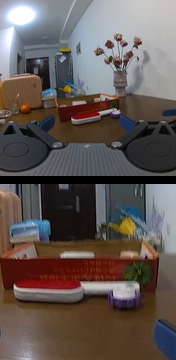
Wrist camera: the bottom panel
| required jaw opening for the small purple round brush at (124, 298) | 0.05 meters |
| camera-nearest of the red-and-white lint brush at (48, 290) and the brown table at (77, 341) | the brown table |
